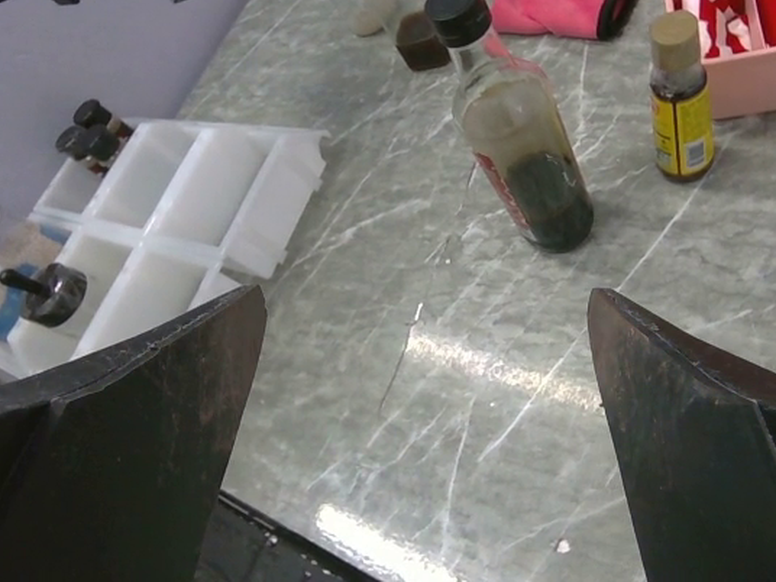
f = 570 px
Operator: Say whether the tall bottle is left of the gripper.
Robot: no
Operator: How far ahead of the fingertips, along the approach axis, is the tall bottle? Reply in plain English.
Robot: It's 191 millimetres.
